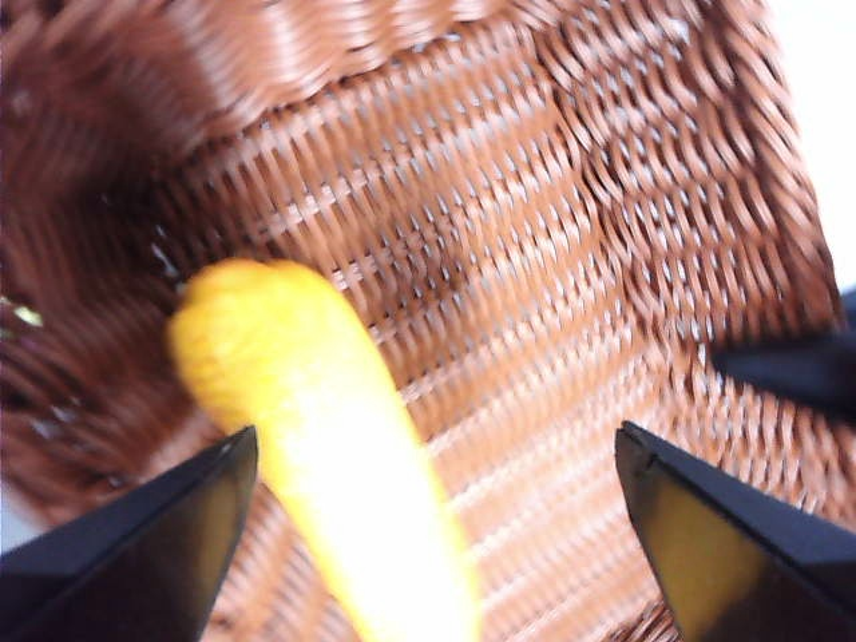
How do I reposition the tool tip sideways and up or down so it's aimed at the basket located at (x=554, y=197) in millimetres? Right by 40mm and up by 39mm
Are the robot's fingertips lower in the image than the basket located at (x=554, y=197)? Yes
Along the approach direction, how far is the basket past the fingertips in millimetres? 94mm
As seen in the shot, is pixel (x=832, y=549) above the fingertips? No
